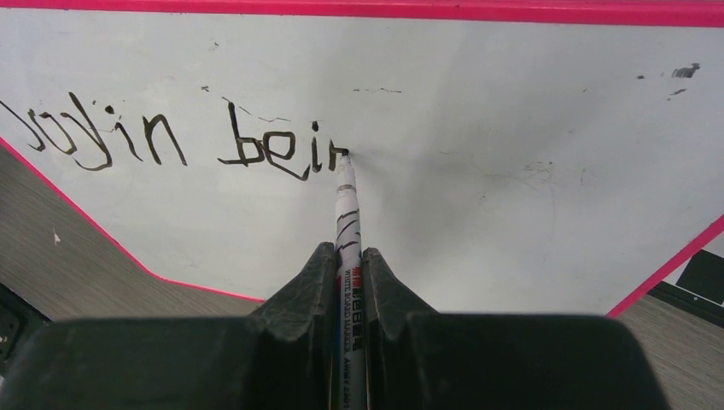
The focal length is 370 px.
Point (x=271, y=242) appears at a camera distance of 27cm.
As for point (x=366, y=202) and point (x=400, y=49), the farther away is point (x=366, y=202).
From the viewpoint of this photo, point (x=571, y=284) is 23cm away.
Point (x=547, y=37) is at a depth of 12cm.
